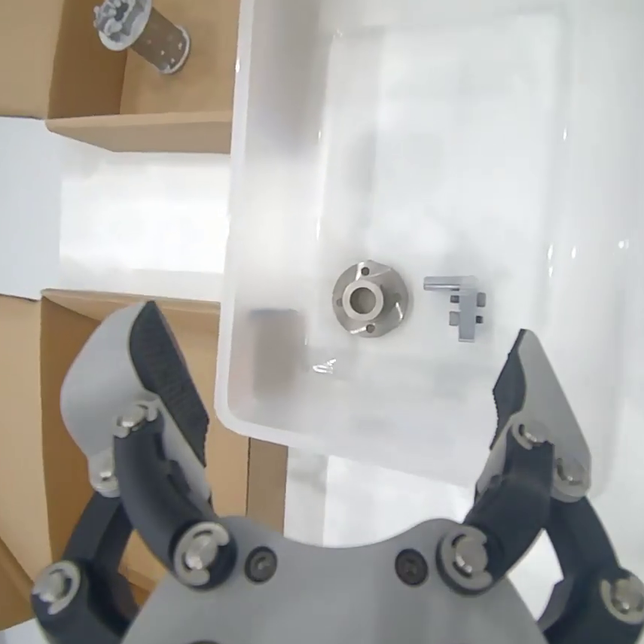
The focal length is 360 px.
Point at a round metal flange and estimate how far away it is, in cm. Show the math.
Pixel: (370, 295)
Opposite edges: (370, 260), (370, 337)
Apparent span = 337 − 260 = 77 px
Actual span ≈ 5.4 cm
Distance from the camera = focal length × actual span / apparent span = 360 × 5.4 / 77 = 25.2 cm
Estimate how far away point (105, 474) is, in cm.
8.2
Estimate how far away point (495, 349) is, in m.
0.237
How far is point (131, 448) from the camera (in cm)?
7.7
